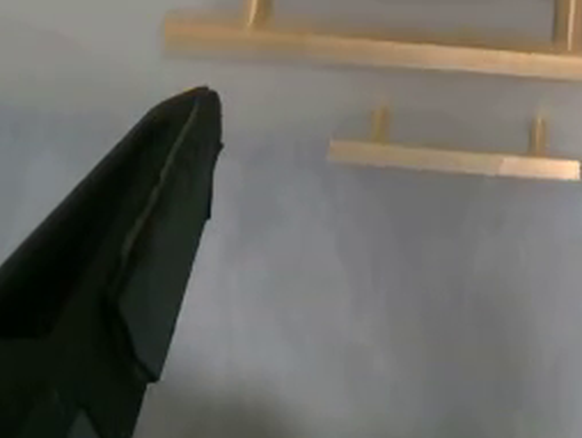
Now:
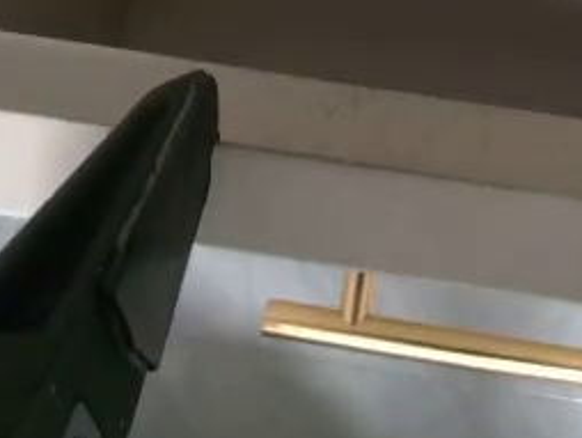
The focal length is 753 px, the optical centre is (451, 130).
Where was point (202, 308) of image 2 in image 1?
[193, 374]
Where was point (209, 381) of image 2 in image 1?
out of view
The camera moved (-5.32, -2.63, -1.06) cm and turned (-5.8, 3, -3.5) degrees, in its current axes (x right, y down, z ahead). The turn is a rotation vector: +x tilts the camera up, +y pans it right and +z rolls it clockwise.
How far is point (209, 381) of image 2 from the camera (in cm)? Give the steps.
In image 1: out of view, so can't triangulate
Depth by eye ≈ 66.5 cm
